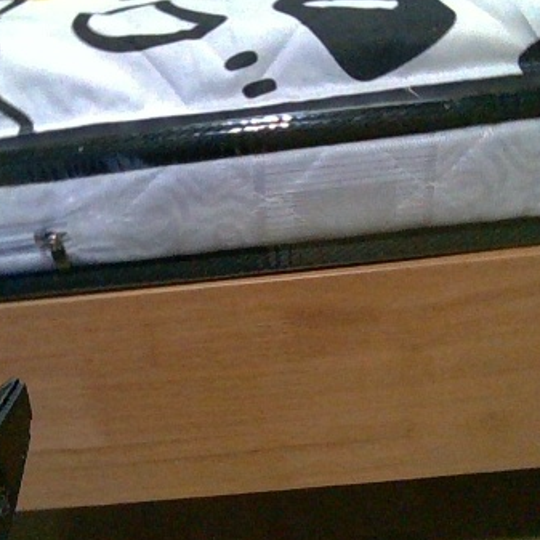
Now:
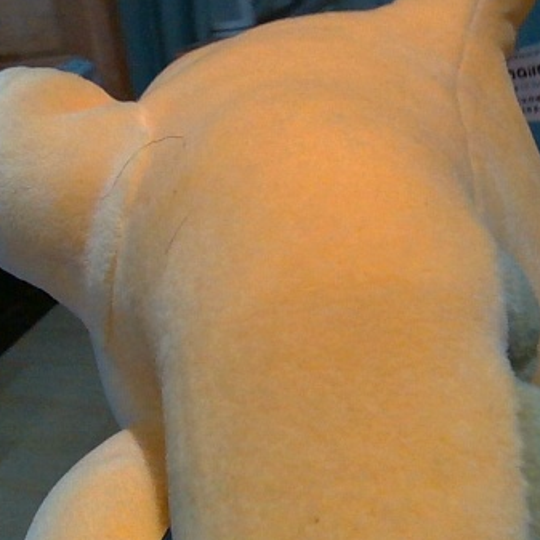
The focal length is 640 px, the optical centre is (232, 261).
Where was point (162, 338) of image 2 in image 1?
moved
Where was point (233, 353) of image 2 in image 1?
moved
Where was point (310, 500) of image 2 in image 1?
moved
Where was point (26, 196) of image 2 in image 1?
out of view
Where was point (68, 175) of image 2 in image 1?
out of view
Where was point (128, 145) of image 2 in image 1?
out of view
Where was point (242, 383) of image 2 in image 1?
moved
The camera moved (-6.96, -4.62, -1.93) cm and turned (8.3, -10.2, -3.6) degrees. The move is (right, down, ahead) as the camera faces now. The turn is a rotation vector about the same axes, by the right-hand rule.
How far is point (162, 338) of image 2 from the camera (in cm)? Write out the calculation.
In image 1: it moved, so can't triangulate
Depth ≈ 7.2 cm
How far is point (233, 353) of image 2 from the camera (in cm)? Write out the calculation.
In image 1: it moved, so can't triangulate
Depth ≈ 6.2 cm
